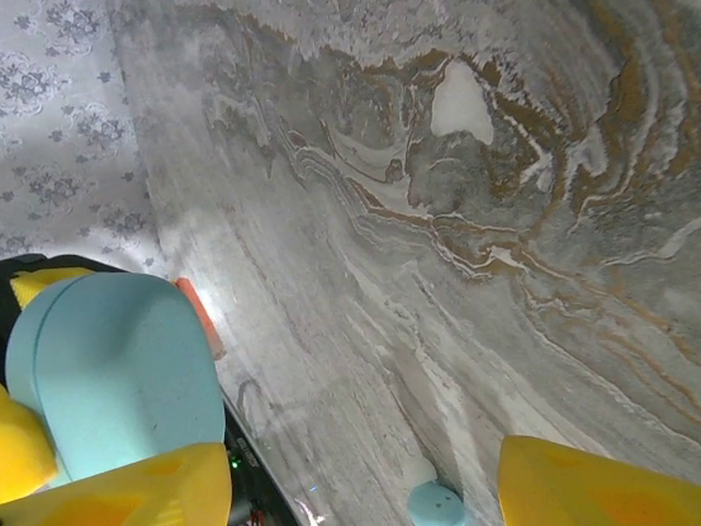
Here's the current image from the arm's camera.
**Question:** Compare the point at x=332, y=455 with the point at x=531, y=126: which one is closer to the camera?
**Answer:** the point at x=531, y=126

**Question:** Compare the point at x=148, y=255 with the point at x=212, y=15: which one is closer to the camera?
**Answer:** the point at x=212, y=15

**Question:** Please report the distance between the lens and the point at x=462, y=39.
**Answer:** 0.111 m

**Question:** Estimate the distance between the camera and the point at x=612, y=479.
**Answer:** 0.071 m

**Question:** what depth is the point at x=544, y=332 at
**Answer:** 0.112 m

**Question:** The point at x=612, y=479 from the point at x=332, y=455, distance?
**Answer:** 0.210 m

